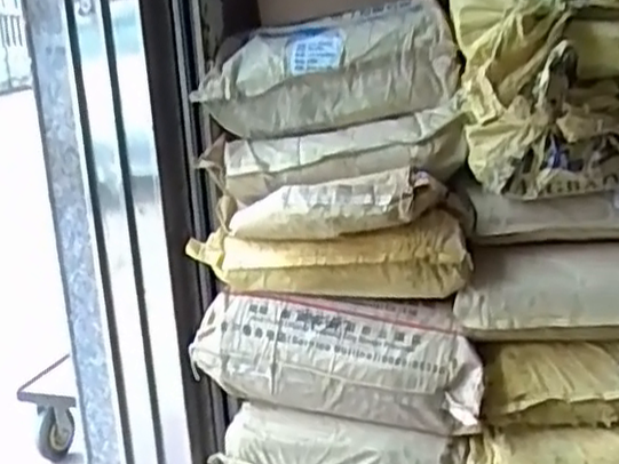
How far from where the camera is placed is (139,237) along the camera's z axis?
4.536ft

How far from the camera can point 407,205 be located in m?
1.210

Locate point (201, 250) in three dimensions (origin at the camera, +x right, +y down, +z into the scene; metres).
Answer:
(-0.176, 0.031, 1.338)

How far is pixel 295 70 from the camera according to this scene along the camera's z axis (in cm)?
124.7

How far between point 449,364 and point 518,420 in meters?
0.139

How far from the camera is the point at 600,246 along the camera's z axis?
122.6 centimetres

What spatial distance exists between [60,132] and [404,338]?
0.652 m

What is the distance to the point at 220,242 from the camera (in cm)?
132.2

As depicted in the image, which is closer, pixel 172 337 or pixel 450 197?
pixel 450 197

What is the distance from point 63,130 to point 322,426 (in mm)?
644

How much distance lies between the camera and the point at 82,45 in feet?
4.432

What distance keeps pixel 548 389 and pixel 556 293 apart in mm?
160

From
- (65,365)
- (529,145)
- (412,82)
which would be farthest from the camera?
(65,365)

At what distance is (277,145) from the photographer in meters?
1.276

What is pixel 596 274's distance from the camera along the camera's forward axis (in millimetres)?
1188

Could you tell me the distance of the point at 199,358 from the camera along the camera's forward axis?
1370mm

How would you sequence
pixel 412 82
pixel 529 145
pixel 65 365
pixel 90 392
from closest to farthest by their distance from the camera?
pixel 529 145 < pixel 412 82 < pixel 90 392 < pixel 65 365

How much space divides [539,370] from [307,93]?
0.542m

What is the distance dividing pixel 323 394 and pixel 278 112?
459 mm

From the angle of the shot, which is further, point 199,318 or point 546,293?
point 199,318

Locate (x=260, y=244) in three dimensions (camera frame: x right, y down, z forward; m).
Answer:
(-0.077, 0.018, 1.280)

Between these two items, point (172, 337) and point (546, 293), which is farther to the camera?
point (172, 337)

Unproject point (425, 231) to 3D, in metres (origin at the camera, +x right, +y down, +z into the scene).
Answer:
(0.164, -0.001, 1.186)
